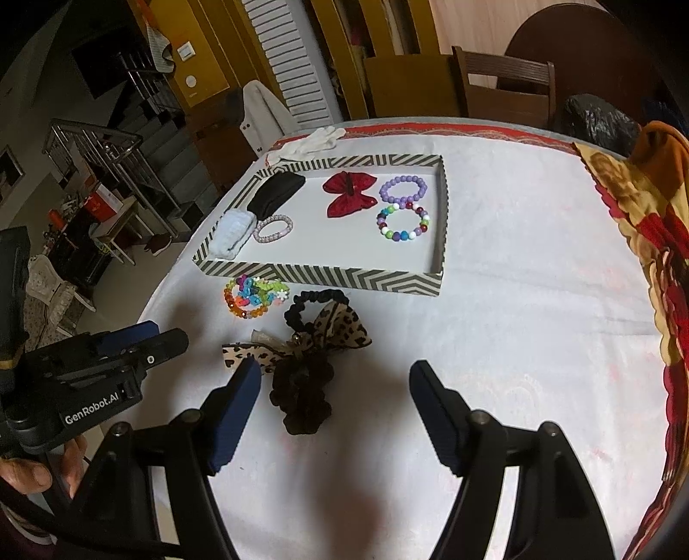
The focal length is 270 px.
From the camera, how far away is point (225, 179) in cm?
111.6

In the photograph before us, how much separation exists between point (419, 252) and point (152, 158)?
9.767ft

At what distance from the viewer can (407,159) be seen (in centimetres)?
34.9

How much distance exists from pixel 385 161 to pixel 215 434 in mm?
406

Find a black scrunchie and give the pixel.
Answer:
(317, 308)

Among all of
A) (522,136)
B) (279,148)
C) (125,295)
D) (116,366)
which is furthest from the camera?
(125,295)

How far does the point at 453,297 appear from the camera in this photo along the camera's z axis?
24.4 centimetres

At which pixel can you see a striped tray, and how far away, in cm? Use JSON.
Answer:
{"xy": [327, 277], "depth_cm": 27.3}

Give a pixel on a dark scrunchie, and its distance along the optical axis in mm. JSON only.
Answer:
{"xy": [302, 366], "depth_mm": 230}

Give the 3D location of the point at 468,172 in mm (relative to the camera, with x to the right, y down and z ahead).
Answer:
(215, -194, 348)

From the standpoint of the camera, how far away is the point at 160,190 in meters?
1.83

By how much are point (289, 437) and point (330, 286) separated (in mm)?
163

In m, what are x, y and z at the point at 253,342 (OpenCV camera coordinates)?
(-0.078, 0.047, 0.248)

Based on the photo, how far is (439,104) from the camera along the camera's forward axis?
73.9cm

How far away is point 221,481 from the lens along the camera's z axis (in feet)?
0.64

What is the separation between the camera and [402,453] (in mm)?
180

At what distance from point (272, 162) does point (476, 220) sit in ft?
1.45

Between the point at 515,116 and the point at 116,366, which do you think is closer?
the point at 116,366

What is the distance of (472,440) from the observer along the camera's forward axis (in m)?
0.07
